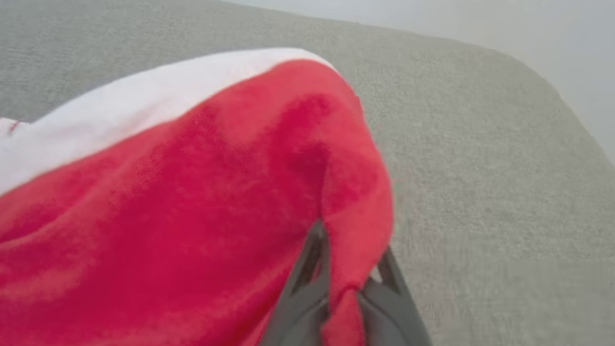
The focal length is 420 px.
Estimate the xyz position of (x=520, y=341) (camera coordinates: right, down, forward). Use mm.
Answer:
(91, 71, 161)

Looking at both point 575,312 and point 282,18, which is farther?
point 282,18

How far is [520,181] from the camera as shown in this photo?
0.24m

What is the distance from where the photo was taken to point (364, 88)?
0.29m

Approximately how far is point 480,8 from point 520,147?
323mm

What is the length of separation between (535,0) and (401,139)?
402 mm

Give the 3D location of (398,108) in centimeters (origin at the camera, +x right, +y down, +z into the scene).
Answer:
(6.2, -4.4, 28.0)

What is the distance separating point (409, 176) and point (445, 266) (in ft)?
0.20

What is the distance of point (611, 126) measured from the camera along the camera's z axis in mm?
620

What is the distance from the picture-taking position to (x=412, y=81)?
1.036 ft

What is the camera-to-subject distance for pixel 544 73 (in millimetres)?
571

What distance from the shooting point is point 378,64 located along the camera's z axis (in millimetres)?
326

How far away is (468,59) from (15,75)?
13.30 inches

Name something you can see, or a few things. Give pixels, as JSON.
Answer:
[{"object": "garment", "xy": [111, 262]}]

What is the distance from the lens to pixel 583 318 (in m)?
0.17

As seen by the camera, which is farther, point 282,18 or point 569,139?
point 282,18

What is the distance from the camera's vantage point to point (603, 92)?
1.921 ft
